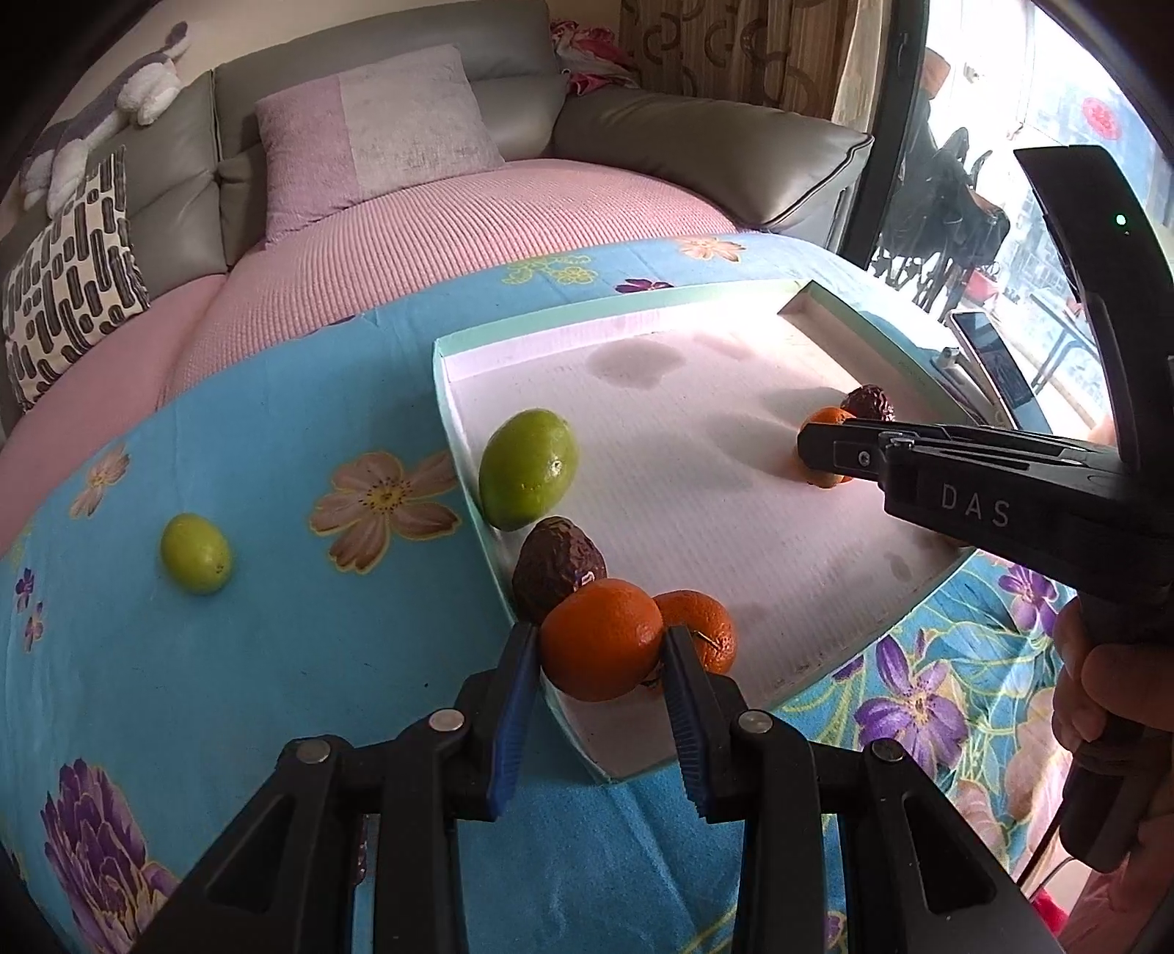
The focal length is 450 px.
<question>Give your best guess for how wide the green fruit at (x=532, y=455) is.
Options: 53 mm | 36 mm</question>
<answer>36 mm</answer>
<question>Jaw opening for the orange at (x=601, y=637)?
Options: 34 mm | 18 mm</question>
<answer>34 mm</answer>
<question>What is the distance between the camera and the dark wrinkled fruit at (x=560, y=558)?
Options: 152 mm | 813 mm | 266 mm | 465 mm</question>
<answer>152 mm</answer>
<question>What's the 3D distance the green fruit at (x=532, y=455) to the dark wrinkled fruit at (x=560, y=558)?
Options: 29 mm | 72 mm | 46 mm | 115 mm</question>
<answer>46 mm</answer>
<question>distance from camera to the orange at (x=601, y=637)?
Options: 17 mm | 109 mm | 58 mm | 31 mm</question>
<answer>109 mm</answer>
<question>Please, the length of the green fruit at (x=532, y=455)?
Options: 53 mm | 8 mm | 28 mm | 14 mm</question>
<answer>53 mm</answer>
